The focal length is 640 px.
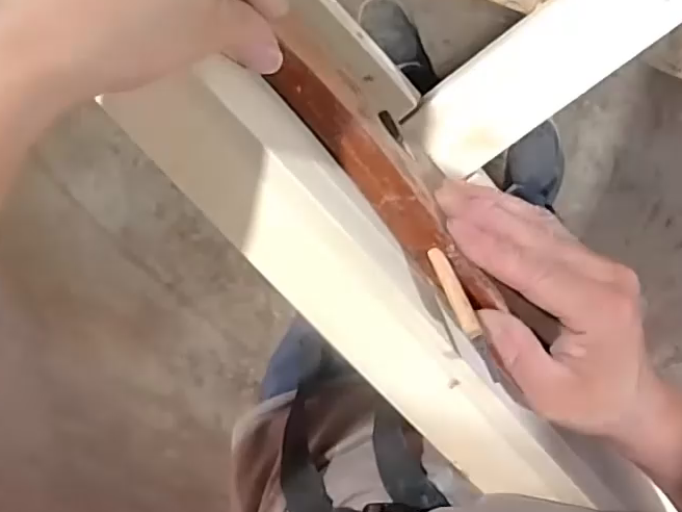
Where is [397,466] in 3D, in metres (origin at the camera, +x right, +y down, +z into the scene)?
(0.038, 0.140, 0.411)

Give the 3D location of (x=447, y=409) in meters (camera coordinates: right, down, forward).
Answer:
(0.050, 0.072, 0.294)

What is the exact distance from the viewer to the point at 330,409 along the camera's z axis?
1.745ft

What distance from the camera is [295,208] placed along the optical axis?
0.853 feet

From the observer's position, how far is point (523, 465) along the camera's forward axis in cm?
29.9

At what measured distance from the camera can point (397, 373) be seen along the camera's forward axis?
290 mm

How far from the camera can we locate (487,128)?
1.115 ft

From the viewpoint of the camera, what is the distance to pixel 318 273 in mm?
273

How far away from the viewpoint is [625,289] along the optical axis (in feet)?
0.953

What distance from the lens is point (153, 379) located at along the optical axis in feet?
5.894

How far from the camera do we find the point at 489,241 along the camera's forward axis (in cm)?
28.8

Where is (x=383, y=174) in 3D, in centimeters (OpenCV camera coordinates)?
(1.9, -3.6, 28.6)
